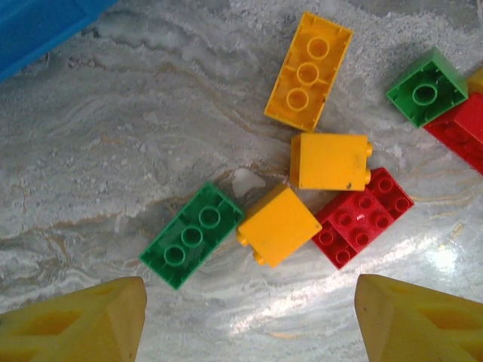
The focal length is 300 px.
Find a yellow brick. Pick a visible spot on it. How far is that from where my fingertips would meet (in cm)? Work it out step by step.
Where the fingertips would meet: pixel (249, 292), depth ≈ 9.3 cm
Yellow brick: pixel (279, 224), depth ≈ 17.0 cm
Ahead = object depth − fingertip depth = 17.0 − 9.3 = 7.7 cm
Right of the fingertips ≈ 1.8 cm
Down from the fingertips ≈ -1.0 cm
Distance = √(ahead² + right² + down²) = √(7.7² + 1.8² + (-1.0)²) = 8.0 cm
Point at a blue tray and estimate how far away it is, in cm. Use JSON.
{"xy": [34, 26], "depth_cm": 15.0}
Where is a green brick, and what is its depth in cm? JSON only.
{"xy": [432, 87], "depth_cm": 17.3}
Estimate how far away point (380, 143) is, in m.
0.20
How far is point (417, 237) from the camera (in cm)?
20.5
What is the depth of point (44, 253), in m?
0.20
